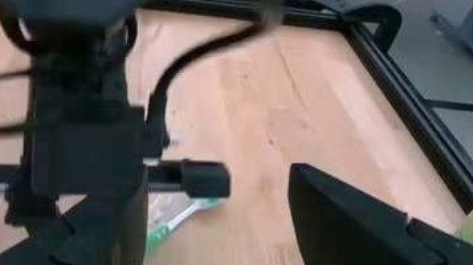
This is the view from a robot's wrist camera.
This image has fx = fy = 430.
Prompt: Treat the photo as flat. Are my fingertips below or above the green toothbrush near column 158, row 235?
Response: above

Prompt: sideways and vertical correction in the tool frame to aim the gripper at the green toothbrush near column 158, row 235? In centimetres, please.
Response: left by 2.5 centimeters, down by 14.6 centimeters

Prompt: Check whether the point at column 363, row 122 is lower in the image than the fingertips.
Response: no

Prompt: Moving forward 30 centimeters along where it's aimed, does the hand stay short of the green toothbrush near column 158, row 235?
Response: no

